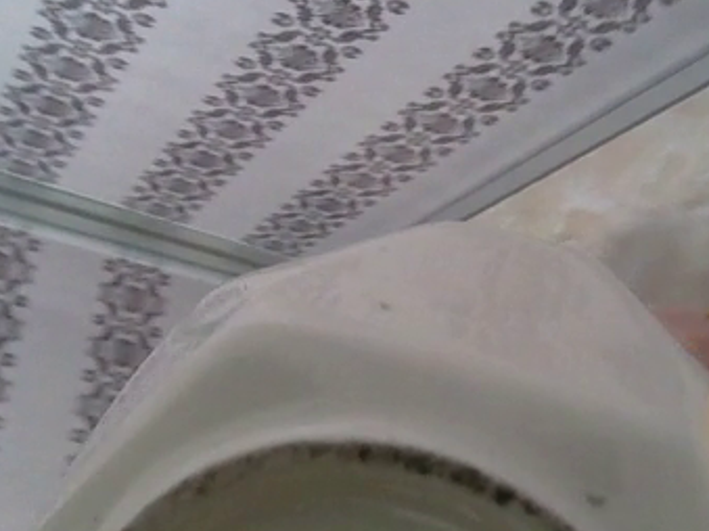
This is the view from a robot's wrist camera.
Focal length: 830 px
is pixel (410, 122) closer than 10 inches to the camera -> No.
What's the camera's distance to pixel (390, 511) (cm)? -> 6.0 centimetres.
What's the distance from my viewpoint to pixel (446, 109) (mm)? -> 665 millimetres.
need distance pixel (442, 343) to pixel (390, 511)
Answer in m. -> 0.014 metres.
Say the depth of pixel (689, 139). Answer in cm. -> 54.1 centimetres.
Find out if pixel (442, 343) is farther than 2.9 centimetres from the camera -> Yes.
